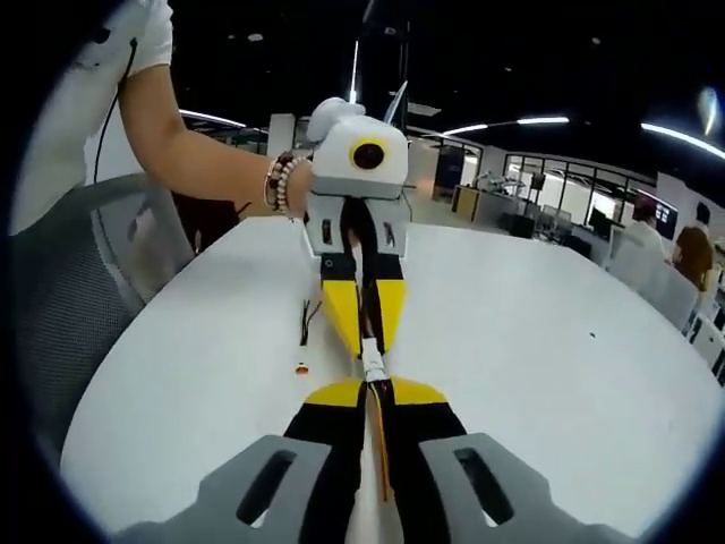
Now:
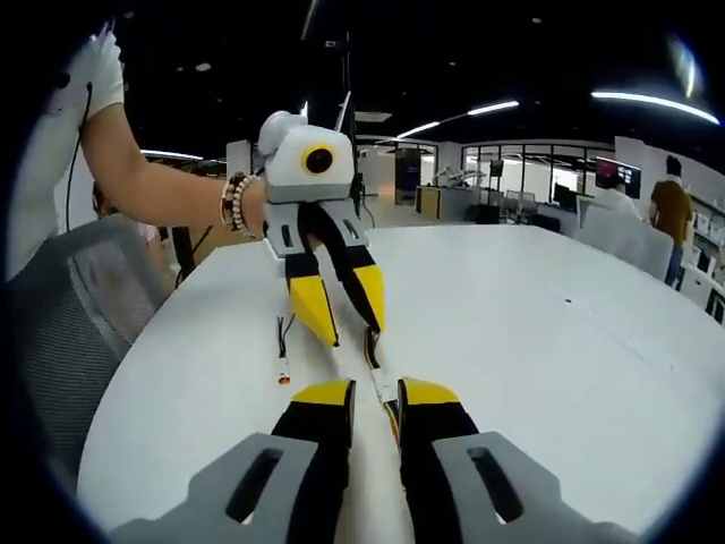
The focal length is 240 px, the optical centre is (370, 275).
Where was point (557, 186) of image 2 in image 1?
[595, 210]
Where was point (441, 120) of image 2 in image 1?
[489, 124]
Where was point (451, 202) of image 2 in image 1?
[488, 207]
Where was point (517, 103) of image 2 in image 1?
[567, 120]
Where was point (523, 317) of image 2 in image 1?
[545, 346]
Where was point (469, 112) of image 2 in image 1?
[518, 121]
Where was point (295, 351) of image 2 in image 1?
[316, 340]
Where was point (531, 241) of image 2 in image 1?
[563, 265]
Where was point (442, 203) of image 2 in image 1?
[479, 206]
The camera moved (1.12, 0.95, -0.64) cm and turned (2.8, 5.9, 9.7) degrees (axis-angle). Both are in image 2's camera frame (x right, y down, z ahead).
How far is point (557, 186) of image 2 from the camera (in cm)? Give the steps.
In image 1: (595, 210)
Lens distortion: too large to triangulate
Depth ≈ 340.1 cm
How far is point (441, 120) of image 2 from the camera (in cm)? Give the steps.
In image 1: (489, 124)
Lens distortion: too large to triangulate
Depth ≈ 469.6 cm
